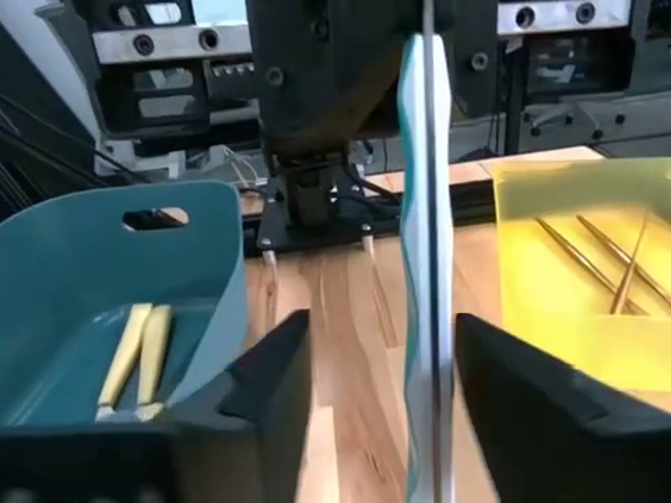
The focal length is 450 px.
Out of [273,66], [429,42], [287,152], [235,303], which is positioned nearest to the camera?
[429,42]

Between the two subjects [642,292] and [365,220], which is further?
[365,220]

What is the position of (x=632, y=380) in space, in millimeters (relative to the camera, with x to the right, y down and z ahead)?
(193, 84, 285)

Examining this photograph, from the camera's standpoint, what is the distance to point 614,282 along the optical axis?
383mm

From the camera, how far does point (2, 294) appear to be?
1.133 ft

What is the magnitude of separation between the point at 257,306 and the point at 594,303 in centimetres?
29.2

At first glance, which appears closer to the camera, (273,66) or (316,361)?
(273,66)

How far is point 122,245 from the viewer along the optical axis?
0.411 meters

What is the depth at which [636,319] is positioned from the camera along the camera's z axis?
25.7 cm

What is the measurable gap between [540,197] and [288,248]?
0.906ft

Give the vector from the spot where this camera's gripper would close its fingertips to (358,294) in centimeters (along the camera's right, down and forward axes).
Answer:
(0.7, 2.1, 31.1)

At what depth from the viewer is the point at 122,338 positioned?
1.262 feet

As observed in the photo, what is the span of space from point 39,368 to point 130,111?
304 millimetres

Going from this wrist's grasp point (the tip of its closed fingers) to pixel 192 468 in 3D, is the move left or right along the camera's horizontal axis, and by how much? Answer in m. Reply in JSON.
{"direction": "left", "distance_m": 0.027}

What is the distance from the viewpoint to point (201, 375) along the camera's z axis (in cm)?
27.2

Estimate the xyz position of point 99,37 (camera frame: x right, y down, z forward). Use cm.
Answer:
(-7.4, -6.8, 14.4)

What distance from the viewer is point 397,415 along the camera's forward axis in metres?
0.299

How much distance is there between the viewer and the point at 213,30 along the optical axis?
151 mm

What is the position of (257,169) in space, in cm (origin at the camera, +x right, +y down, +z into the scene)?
(-36.8, -39.1, 217.8)

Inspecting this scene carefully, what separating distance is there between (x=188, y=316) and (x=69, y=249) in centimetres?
11.5

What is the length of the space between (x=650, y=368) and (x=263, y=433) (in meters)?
0.303

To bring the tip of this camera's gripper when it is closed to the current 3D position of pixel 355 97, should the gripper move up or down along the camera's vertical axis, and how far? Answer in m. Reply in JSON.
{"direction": "up", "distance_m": 0.061}

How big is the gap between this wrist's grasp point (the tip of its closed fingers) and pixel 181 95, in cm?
11.5

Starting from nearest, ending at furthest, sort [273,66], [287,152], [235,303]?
[273,66] < [235,303] < [287,152]

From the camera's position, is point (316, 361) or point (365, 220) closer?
point (316, 361)

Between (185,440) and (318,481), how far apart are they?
26.0 centimetres

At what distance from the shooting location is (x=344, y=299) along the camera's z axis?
1.367ft
